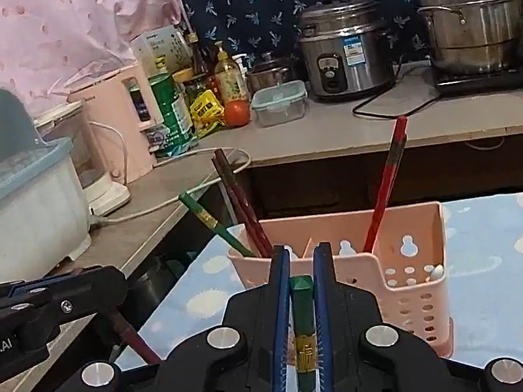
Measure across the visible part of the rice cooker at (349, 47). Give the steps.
True size ≈ 22.9 cm
Edges: (303, 57), (385, 41)
Apparent size = √((385 - 303)² + (57 - 41)²) = 84 px
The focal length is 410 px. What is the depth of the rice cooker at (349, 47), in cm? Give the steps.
Distance from the camera = focal length · true size / apparent size = 410 · 22.9 / 84 = 111.8 cm
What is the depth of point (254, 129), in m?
1.069
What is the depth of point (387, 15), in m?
1.248
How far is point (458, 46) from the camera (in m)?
0.881
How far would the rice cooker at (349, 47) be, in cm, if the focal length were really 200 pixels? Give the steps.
Distance from the camera = focal length · true size / apparent size = 200 · 22.9 / 84 = 54.5 cm
